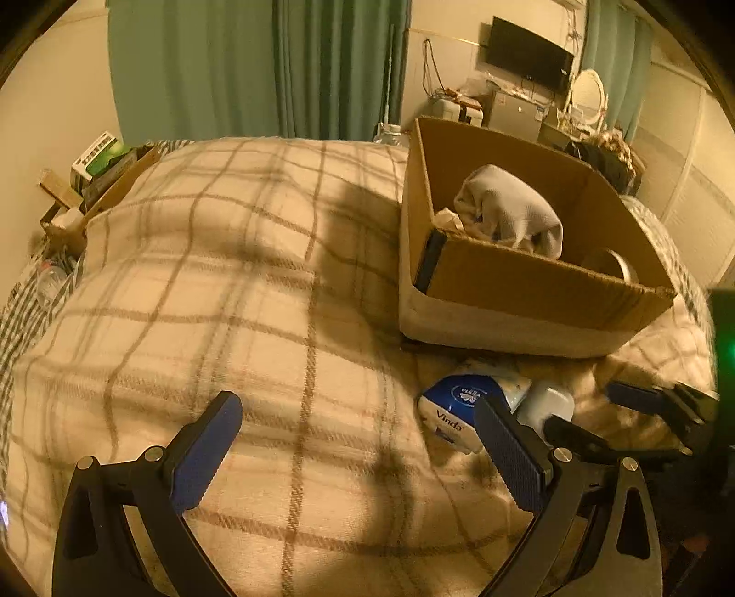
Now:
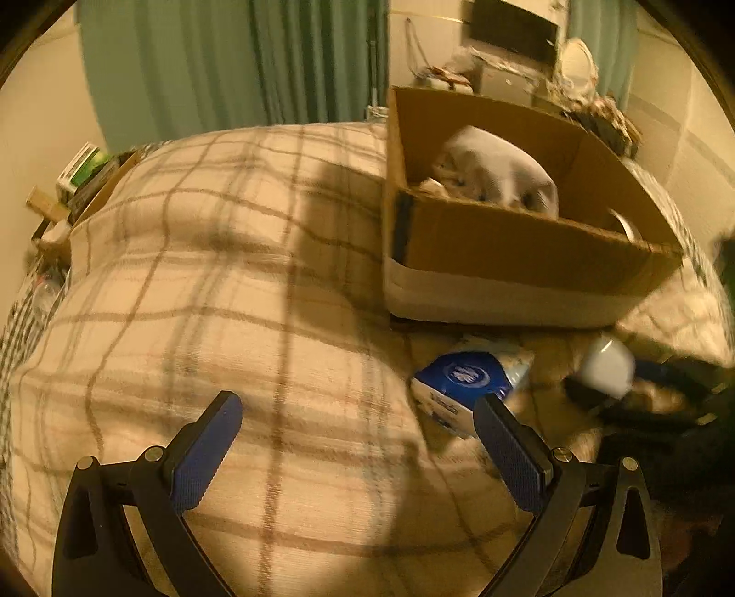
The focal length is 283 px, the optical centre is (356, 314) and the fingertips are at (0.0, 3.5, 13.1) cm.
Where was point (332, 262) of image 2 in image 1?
[350, 281]
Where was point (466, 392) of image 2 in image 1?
[469, 411]
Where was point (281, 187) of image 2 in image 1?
[305, 203]
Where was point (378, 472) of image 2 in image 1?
[388, 480]
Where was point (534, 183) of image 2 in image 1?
[544, 225]
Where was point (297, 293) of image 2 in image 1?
[319, 309]
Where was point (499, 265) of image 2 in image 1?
[507, 299]
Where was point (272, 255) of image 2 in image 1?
[296, 271]
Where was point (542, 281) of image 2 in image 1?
[544, 315]
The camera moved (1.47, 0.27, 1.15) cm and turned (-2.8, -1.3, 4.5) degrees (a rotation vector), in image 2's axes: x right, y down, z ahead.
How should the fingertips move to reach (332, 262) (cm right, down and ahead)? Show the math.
Same point in image 1: (350, 281)
Lens distortion: small
With the camera's turn undone = (350, 281) rotated by (2.8, 1.3, -4.5) degrees = (353, 267)
Disparity in x = 353 - 332 = 21 px
Pixels from centre = 353 - 356 = -3 px
Depth = (focal length · move right - pixels from centre · move ahead) / disparity = (283 · 1.47 - (-3) · 1.15) / 21 = (416.01 - (-3.45)) / 21 = 419.46 / 21 = 20.0 cm
Right of the camera = (x - centre x) · depth / focal length = (332 - 356) · 20.0 / 283 = -1.7 cm
Down from the camera = (y - centre y) · depth / focal length = (262 - 314) · 20.0 / 283 = -3.7 cm
From the fingertips = (right, down, depth) - fingertips = (-1.7, -3.7, 20.0) - (0.0, 3.5, 13.1) = (-1.7, -7.2, 6.9) cm
Between the fingers? no
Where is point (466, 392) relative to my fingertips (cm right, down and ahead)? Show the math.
Same point in image 1: (469, 411)
Lens distortion: too large to triangulate
Estimated depth ≈ 14.0 cm
Right of the camera ≈ 5.9 cm
Down from the camera ≈ 4.2 cm
From the fingertips = (right, down, depth) - fingertips = (5.9, 4.2, 14.0) - (0.0, 3.5, 13.1) = (5.9, 0.7, 0.9) cm
Between the fingers? no
